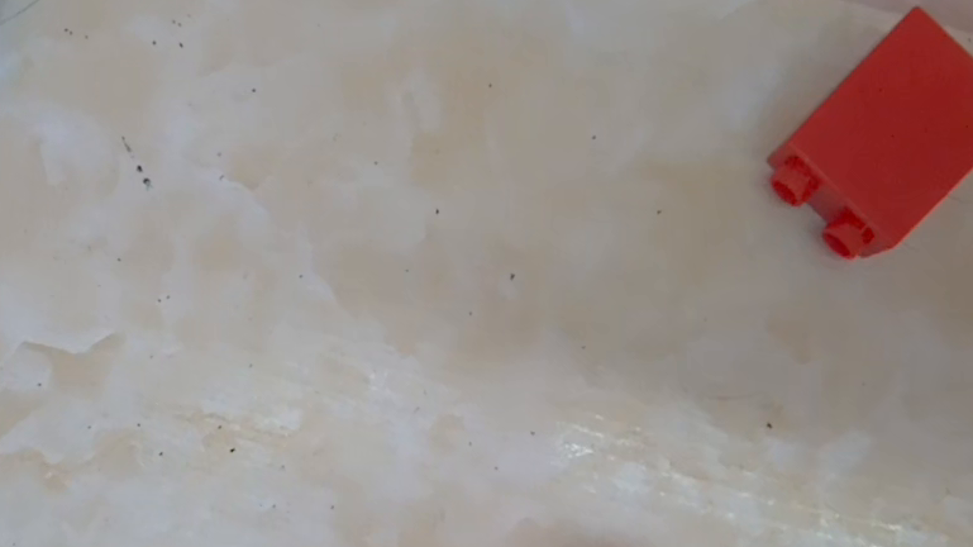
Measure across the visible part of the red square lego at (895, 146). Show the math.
Real span ≈ 3.2 cm
Opposite edges: (837, 88), (946, 197)
Span in the image = √((946 - 837)² + (197 - 88)²) = 154 px
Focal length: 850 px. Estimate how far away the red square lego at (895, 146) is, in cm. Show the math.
Depth = focal length · real span / span in the image = 850 · 3.2 / 154 = 17.7 cm
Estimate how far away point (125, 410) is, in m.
0.223
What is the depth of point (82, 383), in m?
0.225
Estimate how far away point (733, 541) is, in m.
0.202
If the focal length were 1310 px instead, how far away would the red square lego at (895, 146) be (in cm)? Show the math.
Depth = focal length · real span / span in the image = 1310 · 3.2 / 154 = 27.2 cm
